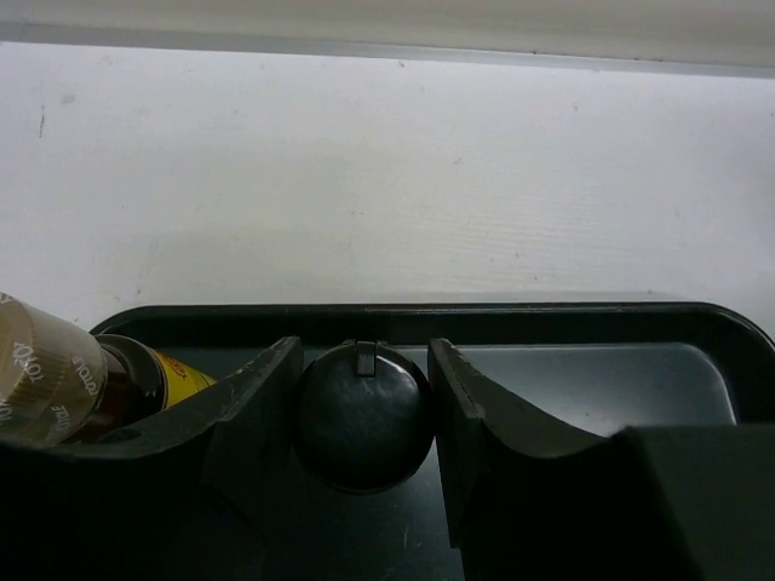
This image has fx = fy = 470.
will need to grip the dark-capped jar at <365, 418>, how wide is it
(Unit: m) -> I'd estimate 0.04m.
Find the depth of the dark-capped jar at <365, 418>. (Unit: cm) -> 12cm or so.
